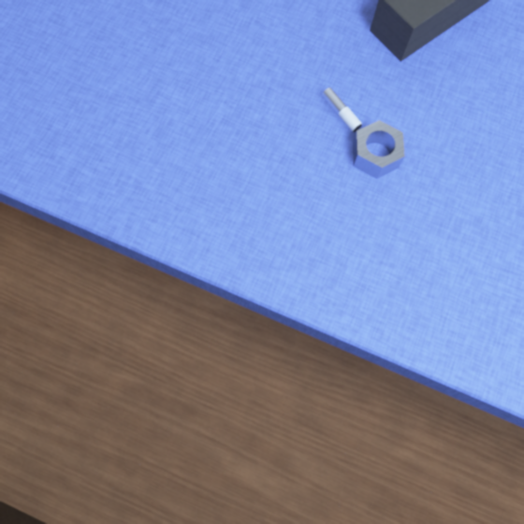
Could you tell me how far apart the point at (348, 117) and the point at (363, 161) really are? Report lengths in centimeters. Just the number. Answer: 4.6
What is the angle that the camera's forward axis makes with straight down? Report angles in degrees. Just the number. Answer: 19
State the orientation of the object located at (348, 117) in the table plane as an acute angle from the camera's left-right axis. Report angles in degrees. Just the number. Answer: 55
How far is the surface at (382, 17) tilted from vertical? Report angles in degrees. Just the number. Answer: 0
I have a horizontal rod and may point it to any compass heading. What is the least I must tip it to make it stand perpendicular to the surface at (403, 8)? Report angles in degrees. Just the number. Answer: 89
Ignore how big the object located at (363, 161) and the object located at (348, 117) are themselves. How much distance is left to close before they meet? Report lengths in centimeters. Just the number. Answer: 0.8
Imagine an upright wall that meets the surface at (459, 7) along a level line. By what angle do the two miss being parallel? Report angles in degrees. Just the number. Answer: 0
